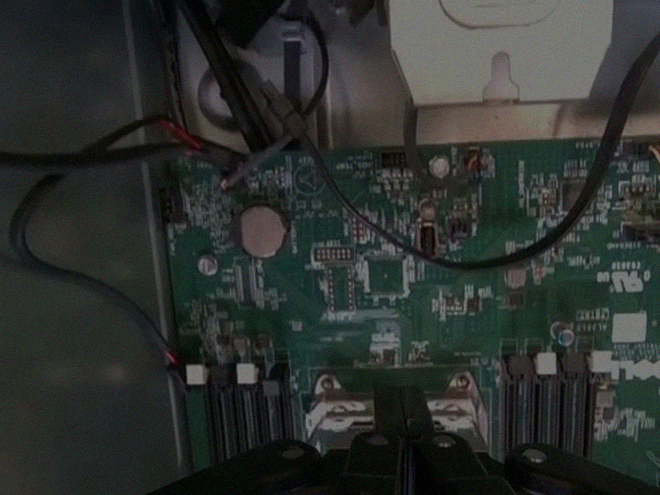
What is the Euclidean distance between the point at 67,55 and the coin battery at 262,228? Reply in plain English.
A string stretched from the point at 67,55 to the coin battery at 262,228 would measure 8.6 cm.
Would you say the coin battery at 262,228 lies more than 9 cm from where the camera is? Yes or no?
yes
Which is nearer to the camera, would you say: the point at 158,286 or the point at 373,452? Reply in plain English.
Looking at the point at 158,286 and the point at 373,452, what sits nearer the lens is the point at 373,452.
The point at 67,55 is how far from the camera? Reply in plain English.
The distance from the camera to the point at 67,55 is 16.3 cm.
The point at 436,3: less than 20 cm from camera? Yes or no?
yes
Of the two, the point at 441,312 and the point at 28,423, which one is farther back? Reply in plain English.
Between the point at 441,312 and the point at 28,423, the object deeper in the scene is the point at 441,312.
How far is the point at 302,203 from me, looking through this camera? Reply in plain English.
The image puts the point at 302,203 at a depth of 21.0 cm.
